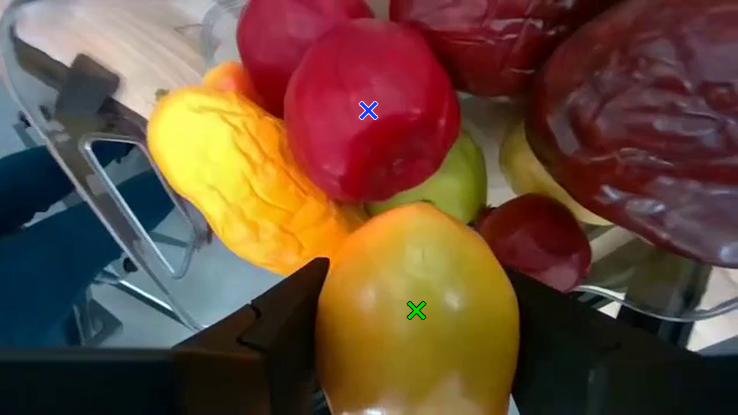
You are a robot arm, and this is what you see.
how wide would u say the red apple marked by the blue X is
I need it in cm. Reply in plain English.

The breadth of the red apple marked by the blue X is about 6 centimetres.

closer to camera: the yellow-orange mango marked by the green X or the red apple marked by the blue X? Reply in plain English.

Between the yellow-orange mango marked by the green X and the red apple marked by the blue X, the one that comes first in depth is the yellow-orange mango.

